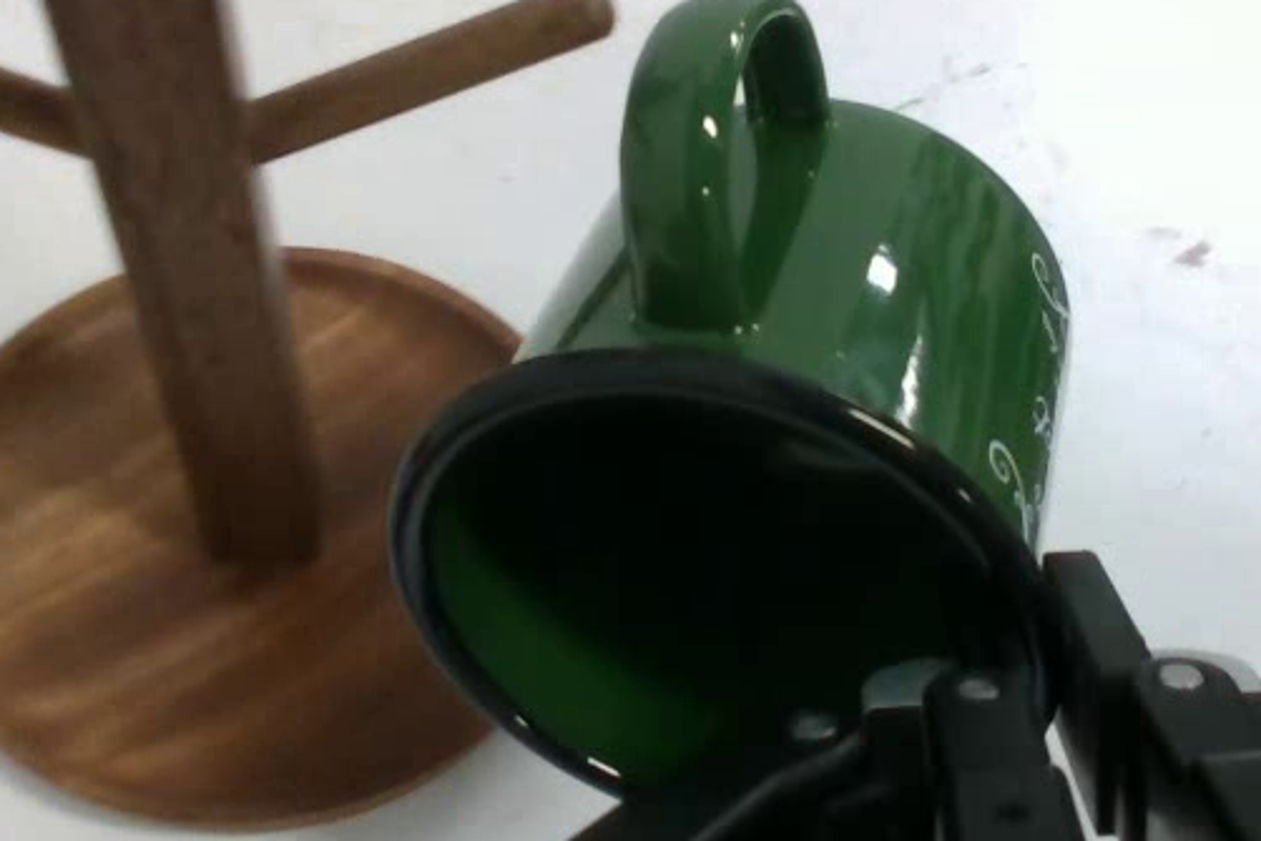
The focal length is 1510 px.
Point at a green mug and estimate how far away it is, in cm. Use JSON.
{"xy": [792, 395], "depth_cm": 16.0}
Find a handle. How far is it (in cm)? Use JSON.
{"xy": [674, 299], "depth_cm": 16.2}
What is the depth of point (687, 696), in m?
0.228
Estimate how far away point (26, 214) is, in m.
0.386
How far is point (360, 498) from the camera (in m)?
0.347
